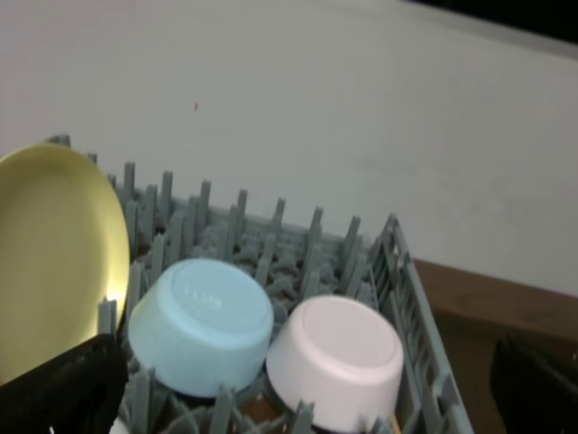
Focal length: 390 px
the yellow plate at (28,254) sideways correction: left by 20 centimetres
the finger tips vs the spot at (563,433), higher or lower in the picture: higher
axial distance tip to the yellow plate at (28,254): 17 centimetres
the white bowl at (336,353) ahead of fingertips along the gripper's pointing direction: 15 centimetres
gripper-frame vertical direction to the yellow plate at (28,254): down
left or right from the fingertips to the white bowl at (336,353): right
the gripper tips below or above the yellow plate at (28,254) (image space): below
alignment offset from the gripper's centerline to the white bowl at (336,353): right by 3 centimetres, down by 15 centimetres
